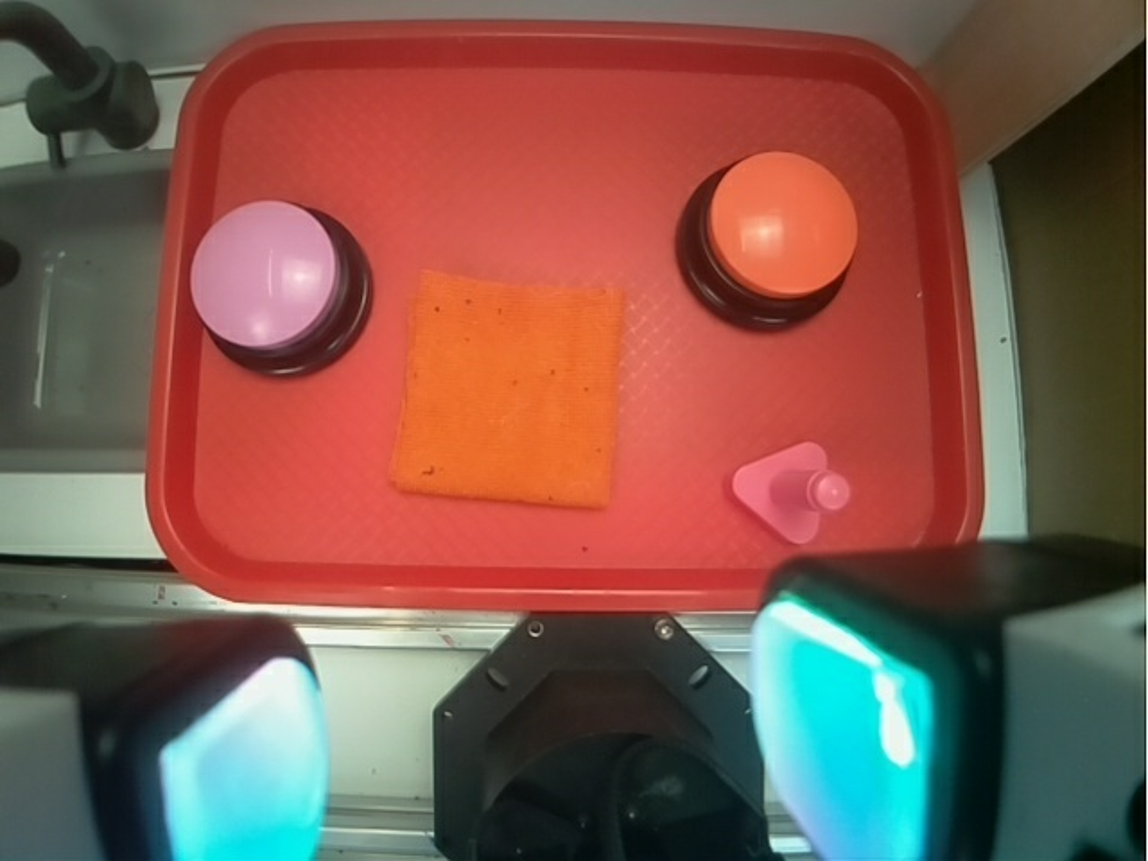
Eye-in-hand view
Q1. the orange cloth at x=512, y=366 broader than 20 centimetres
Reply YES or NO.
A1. NO

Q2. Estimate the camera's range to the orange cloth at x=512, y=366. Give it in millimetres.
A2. 285 millimetres

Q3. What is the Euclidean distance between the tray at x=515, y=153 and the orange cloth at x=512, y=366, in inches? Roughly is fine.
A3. 5 inches

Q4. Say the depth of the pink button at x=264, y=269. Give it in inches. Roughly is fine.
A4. 10 inches

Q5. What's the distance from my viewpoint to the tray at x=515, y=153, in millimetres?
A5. 306 millimetres

